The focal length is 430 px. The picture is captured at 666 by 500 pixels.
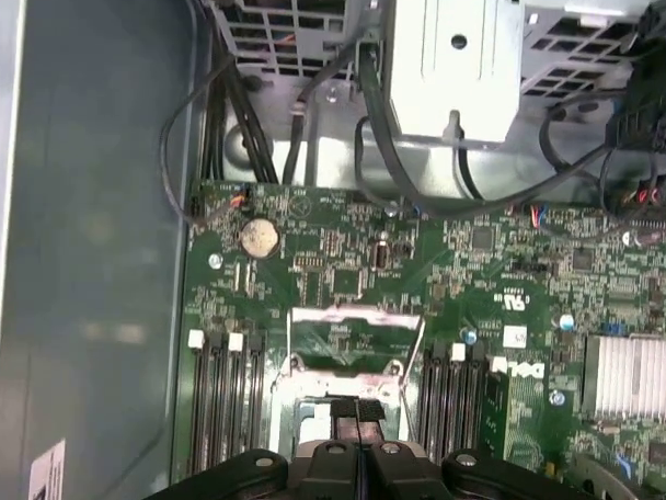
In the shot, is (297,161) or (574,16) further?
(297,161)

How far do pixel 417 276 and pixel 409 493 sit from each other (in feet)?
0.54

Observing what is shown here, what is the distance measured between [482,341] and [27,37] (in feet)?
0.77

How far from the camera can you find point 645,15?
167mm

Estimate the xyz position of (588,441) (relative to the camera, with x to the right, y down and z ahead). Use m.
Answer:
(0.147, 0.110, 0.245)

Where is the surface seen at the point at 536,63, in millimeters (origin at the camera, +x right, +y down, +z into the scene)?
(100, -92, 211)

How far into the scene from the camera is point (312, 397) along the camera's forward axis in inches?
9.26

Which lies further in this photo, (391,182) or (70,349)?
(391,182)

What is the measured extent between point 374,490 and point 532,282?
179 millimetres

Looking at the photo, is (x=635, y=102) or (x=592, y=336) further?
(x=592, y=336)

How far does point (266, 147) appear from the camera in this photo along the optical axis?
9.92 inches

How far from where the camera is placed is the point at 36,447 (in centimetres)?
12.3

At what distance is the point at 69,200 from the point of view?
0.420ft

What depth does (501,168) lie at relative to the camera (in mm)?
260

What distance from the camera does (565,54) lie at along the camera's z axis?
7.92 inches

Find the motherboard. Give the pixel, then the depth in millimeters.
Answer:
[343, 259], 243 millimeters

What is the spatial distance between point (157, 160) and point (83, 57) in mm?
70

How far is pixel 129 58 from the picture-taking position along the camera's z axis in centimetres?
16.0
